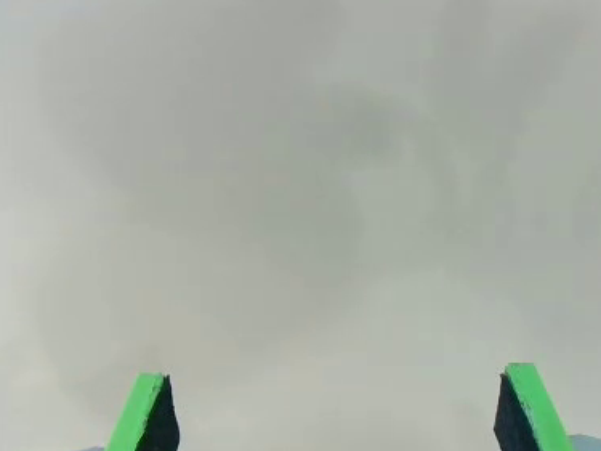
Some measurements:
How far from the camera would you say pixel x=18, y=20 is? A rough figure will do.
315 mm

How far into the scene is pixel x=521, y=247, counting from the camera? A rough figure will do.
303 mm

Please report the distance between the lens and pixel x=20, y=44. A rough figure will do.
317 mm

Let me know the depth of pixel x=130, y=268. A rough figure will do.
330 mm

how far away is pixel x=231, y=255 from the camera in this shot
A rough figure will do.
322 mm

